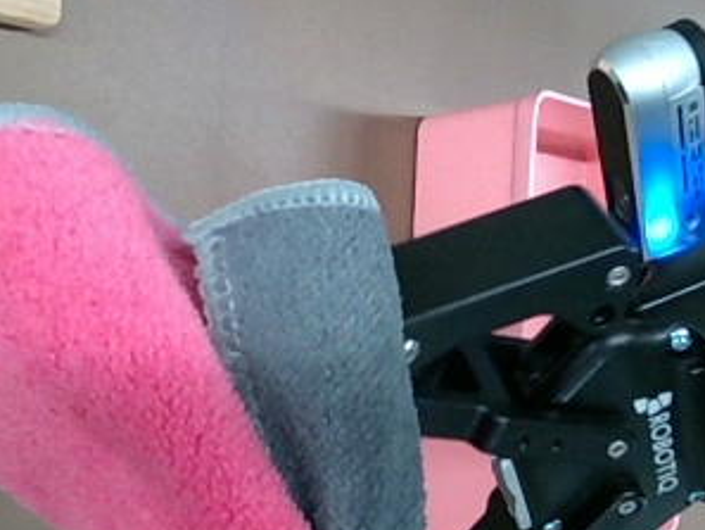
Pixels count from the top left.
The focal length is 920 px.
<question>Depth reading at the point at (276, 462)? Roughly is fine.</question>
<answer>151 mm</answer>
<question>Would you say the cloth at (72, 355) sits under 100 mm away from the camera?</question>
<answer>no</answer>
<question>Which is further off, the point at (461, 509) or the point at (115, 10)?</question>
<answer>the point at (461, 509)</answer>
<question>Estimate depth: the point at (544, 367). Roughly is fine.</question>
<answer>229 mm</answer>
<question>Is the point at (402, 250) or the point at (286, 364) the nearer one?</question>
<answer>the point at (286, 364)</answer>
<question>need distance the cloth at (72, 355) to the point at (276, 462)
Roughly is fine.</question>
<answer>37 mm</answer>
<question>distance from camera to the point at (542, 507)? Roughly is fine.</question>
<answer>244 mm</answer>
